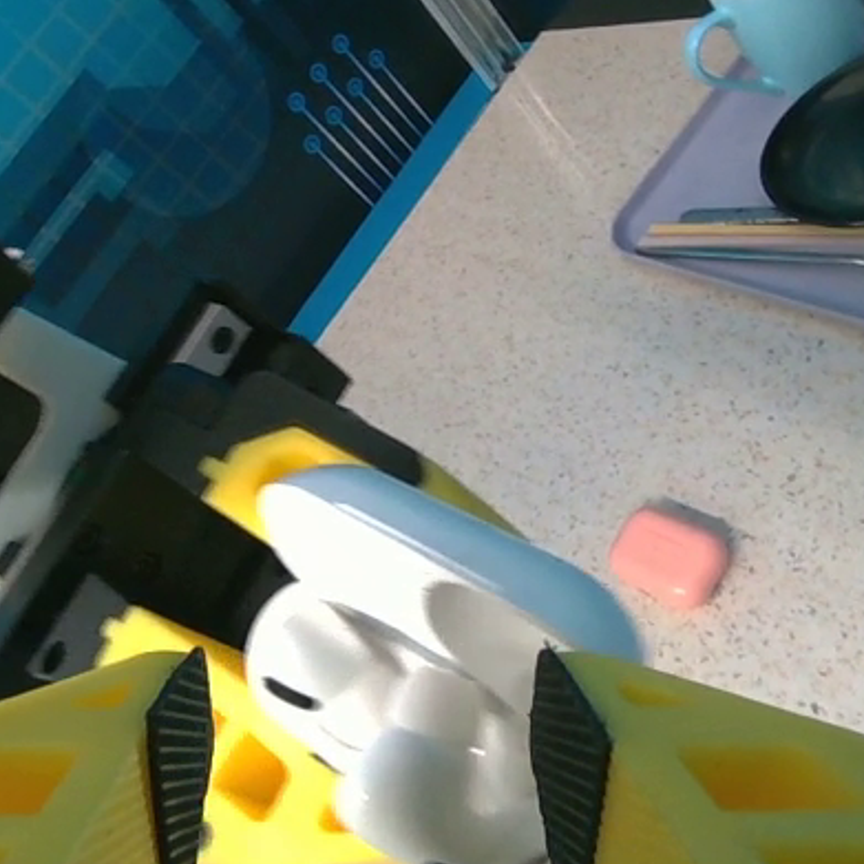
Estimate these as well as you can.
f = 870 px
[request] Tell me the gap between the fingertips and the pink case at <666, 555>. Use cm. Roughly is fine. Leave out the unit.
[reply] 40
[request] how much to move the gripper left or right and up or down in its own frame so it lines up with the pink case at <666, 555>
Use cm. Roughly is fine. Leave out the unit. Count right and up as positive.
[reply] 16, -21
